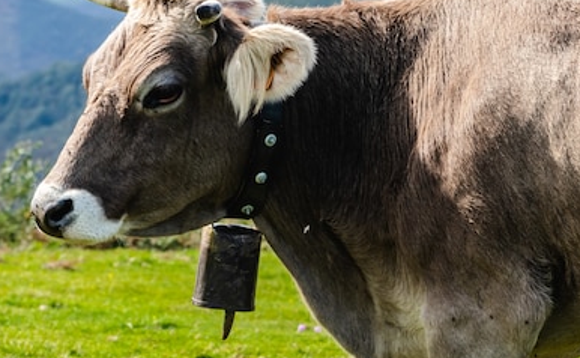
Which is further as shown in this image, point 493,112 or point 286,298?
point 286,298

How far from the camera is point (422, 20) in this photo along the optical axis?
642 centimetres

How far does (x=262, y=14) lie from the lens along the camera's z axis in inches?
256

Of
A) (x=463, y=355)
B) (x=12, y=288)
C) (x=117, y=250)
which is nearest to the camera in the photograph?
(x=463, y=355)

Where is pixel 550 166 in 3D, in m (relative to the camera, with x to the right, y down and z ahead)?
(1.23, -0.06, 5.45)

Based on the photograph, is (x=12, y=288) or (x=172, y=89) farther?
(x=12, y=288)

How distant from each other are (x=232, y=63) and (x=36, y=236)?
22.5 m

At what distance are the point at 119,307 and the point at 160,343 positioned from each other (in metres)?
3.34

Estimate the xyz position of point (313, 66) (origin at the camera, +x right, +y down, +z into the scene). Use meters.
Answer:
(0.13, -0.61, 6.28)

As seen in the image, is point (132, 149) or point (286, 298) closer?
point (132, 149)

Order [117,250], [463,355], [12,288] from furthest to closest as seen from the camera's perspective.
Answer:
[117,250], [12,288], [463,355]

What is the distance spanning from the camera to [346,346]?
6519mm

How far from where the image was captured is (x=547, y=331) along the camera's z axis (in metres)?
5.77

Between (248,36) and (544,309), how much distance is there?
6.67ft

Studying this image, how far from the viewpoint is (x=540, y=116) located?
552cm

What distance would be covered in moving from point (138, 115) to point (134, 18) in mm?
558

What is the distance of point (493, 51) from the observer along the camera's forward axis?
5857 mm

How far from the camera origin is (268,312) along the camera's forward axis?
58.4 ft

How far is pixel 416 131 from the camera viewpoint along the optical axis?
604 centimetres

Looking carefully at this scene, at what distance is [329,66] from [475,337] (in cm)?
176

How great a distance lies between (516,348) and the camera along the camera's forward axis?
18.3ft

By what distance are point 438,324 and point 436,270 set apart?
0.87ft

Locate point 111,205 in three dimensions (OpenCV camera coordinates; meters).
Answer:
(-0.93, 0.14, 6.00)
